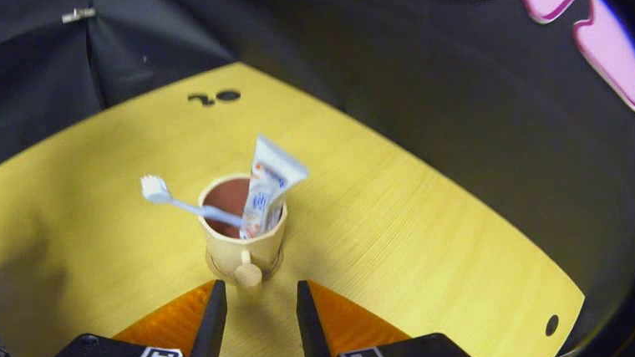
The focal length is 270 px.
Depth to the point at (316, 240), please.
323 mm
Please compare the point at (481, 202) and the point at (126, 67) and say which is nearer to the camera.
the point at (481, 202)
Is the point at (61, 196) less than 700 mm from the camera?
yes
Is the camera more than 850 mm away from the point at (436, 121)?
no
